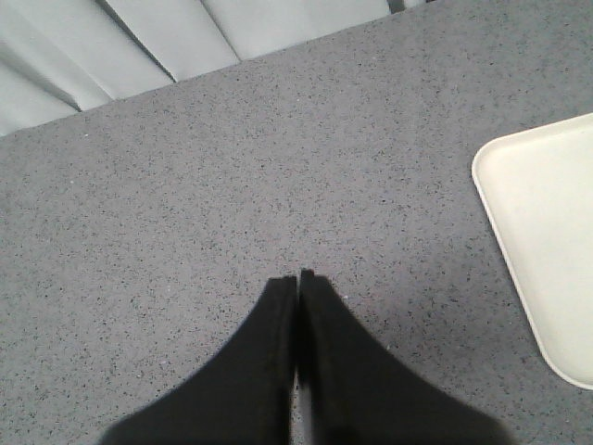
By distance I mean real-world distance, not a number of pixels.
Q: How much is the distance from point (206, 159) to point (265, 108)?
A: Roughly 9.2 cm in a straight line.
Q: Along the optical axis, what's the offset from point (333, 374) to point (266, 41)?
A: 48.9 cm, approximately.
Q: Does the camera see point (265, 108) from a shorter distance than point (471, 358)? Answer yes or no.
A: no
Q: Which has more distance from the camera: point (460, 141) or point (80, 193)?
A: Point (80, 193) is further.
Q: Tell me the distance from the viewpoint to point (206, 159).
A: About 52.3 cm from the camera.
